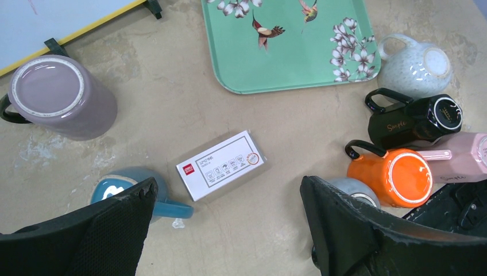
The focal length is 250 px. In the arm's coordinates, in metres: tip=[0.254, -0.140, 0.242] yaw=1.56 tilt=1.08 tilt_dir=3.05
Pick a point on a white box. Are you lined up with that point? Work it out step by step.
White box: at (212, 169)
Going straight down, the gripper lands at: (215, 193)
Error right in the picture: about -0.007 m
Error up in the picture: about 0.031 m
Picture right, in the arm's axes = (cos(yaw), sin(yaw)) = (cos(1.56), sin(1.56)) = (0.011, 1.000)
Picture up, in the arm's axes = (-sin(yaw), cos(yaw)) = (-1.000, 0.011)
Move = error right * picture right + error up * picture up = -0.007 * (0.011, 1.000) + 0.031 * (-1.000, 0.011) = (-0.031, -0.007) m
Target = tip + move = (0.254, -0.140) + (-0.031, -0.007) = (0.223, -0.147) m
Length of the move = sqrt((-0.031)^2 + (-0.007)^2) = 0.032 m
Lined up (within 0.02 m)? 0.032 >= 0.02, so no
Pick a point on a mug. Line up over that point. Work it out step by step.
Mug: at (60, 99)
Going straight down, the gripper lands at: (215, 193)
Error right in the picture: about -0.181 m
Error up in the picture: about 0.096 m
Picture right, in the arm's axes = (cos(yaw), sin(yaw)) = (cos(1.56), sin(1.56)) = (0.011, 1.000)
Picture up, in the arm's axes = (-sin(yaw), cos(yaw)) = (-1.000, 0.011)
Move = error right * picture right + error up * picture up = -0.181 * (0.011, 1.000) + 0.096 * (-1.000, 0.011) = (-0.098, -0.180) m
Target = tip + move = (0.254, -0.140) + (-0.098, -0.180) = (0.156, -0.320) m
Length of the move = sqrt((-0.098)^2 + (-0.180)^2) = 0.205 m
Lined up already (within 0.02 m)? 0.205 >= 0.02, so no
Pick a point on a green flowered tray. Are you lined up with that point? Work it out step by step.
Green flowered tray: at (289, 44)
Going straight down, the gripper lands at: (215, 193)
Error right in the picture: about 0.119 m
Error up in the picture: about 0.256 m
Picture right, in the arm's axes = (cos(yaw), sin(yaw)) = (cos(1.56), sin(1.56)) = (0.011, 1.000)
Picture up, in the arm's axes = (-sin(yaw), cos(yaw)) = (-1.000, 0.011)
Move = error right * picture right + error up * picture up = 0.119 * (0.011, 1.000) + 0.256 * (-1.000, 0.011) = (-0.255, 0.122) m
Target = tip + move = (0.254, -0.140) + (-0.255, 0.122) = (-0.001, -0.018) m
Length of the move = sqrt((-0.255)^2 + 0.122^2) = 0.283 m
Lined up (within 0.02 m)? 0.283 >= 0.02, so no
